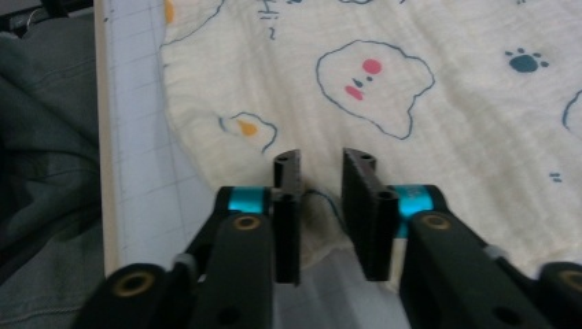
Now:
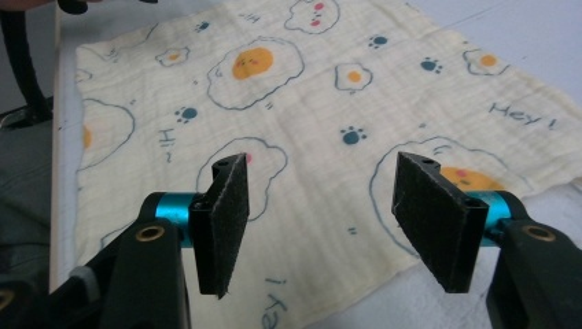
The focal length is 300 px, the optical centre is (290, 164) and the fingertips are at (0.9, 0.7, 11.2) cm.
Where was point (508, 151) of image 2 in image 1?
out of view
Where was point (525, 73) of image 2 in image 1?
out of view
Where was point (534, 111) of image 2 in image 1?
out of view
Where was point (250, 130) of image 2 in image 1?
[375, 33]
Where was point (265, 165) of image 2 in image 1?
[403, 79]
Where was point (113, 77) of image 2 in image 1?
out of view
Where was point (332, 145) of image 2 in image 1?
[496, 71]
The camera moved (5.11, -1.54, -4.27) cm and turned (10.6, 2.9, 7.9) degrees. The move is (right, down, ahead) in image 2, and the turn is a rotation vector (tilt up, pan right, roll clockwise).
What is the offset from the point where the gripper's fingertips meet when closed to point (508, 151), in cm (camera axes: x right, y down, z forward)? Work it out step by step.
Match in image 1: out of view, so can't triangulate
Estimated depth ≈ 16.2 cm
Right of the camera = (x − centre x) × depth ÷ focal length = (508 − 290) × 16.2 ÷ 300 = 11.8 cm
Down from the camera = (y − centre y) × depth ÷ focal length = (151 − 164) × 16.2 ÷ 300 = -0.7 cm
From the fingertips = (right, down, depth) − fingertips = (11.8, -0.7, 16.2) − (0.9, 0.7, 11.2) = (10.9, -1.4, 5.0) cm
Between the fingers? no
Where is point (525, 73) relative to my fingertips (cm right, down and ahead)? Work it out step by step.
Match in image 1: out of view, so can't triangulate
Estimated depth ≈ 19.6 cm
Right of the camera ≈ 15.5 cm
Down from the camera ≈ -6.0 cm
From the fingertips = (right, down, depth) − fingertips = (15.5, -6.0, 19.6) − (0.9, 0.7, 11.2) = (14.6, -6.7, 8.4) cm
Between the fingers? no
